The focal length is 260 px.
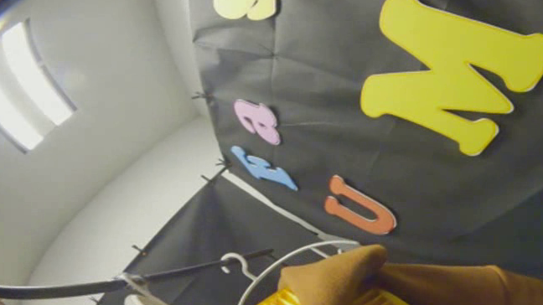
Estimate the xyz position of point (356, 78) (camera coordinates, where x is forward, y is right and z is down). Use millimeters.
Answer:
(445, 151, -166)

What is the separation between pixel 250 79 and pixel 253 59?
7.9 centimetres

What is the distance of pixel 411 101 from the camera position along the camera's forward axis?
1.315 feet

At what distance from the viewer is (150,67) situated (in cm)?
129.8

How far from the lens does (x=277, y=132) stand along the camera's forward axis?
2.510ft

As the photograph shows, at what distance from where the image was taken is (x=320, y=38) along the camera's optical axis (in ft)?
1.369

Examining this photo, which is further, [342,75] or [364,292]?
[342,75]

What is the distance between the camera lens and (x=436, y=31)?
25.9 cm

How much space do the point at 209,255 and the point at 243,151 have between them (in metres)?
0.752

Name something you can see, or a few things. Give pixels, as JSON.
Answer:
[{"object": "ceiling light", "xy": [18, 87]}, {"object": "brown garment", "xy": [511, 302]}, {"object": "rail", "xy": [108, 285]}]

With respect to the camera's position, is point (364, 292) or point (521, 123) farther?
point (521, 123)

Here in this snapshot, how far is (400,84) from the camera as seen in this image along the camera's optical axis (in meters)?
0.386

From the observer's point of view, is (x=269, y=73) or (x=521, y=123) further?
(x=269, y=73)

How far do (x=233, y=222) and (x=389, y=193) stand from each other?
859mm

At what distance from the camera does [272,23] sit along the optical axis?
0.457 meters

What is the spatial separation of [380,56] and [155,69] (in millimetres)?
1404

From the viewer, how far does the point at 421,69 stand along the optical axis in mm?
334

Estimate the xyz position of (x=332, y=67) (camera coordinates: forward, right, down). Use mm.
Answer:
(463, 108, -194)
